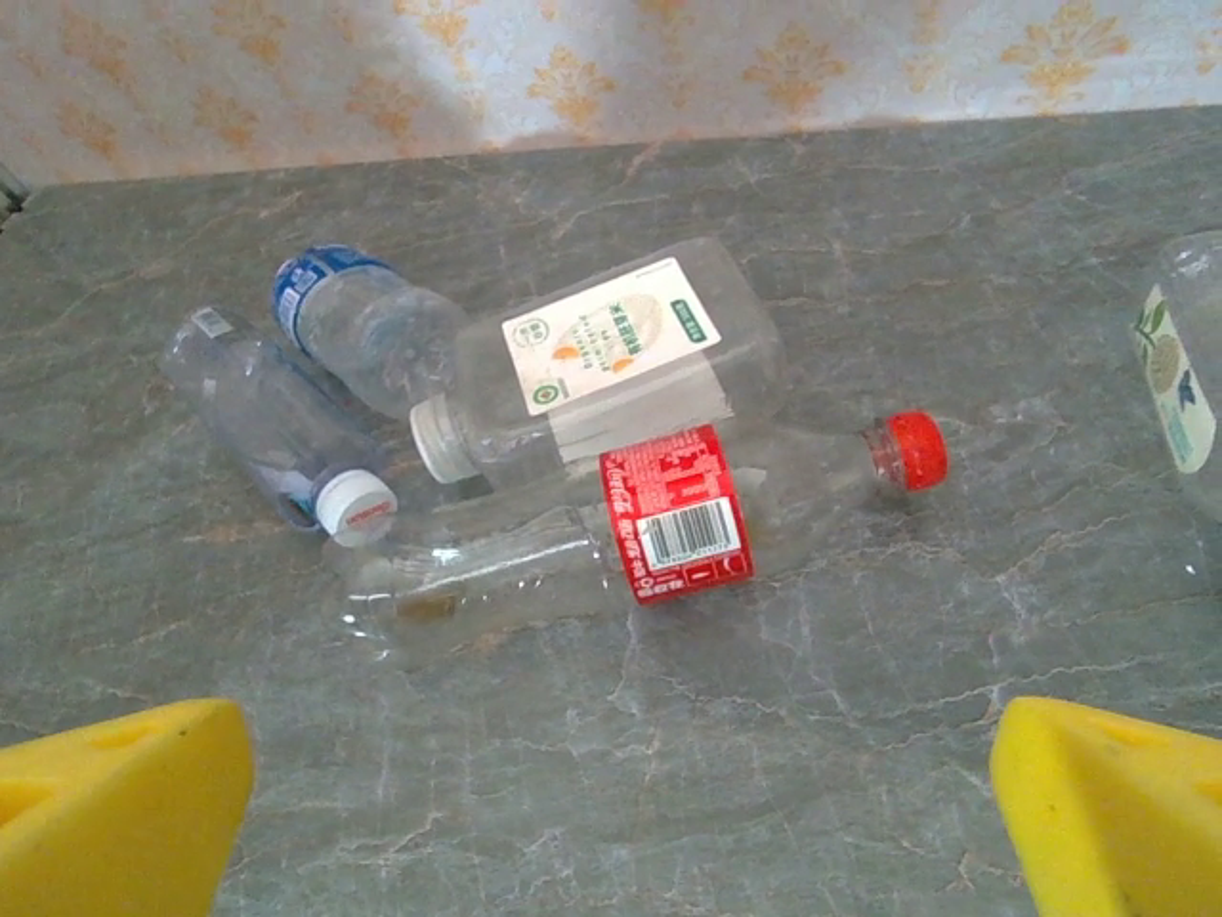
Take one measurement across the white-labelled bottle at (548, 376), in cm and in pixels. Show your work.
True span ≈ 16.3 cm
Endpoints: (411, 414), (767, 318)
Apparent span = √((767 − 411)² + (414 − 318)²) = 369 px
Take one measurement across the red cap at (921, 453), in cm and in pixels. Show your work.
True span ≈ 2.9 cm
Endpoints: (910, 412), (931, 486)
Apparent span = √((931 − 910)² + (486 − 412)²) = 77 px
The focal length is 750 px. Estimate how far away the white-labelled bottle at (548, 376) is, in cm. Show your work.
Depth = focal length × true span / apparent span = 750 × 16.3 / 369 = 33.1 cm
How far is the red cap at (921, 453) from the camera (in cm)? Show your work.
Depth = focal length × true span / apparent span = 750 × 2.9 / 77 = 28.2 cm
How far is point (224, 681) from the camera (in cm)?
33.2
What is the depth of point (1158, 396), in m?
0.292
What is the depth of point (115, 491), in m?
0.416
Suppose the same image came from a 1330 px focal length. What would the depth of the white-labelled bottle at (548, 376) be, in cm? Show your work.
Depth = focal length × true span / apparent span = 1330 × 16.3 / 369 = 58.8 cm
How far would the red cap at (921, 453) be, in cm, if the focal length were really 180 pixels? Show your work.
Depth = focal length × true span / apparent span = 180 × 2.9 / 77 = 6.8 cm
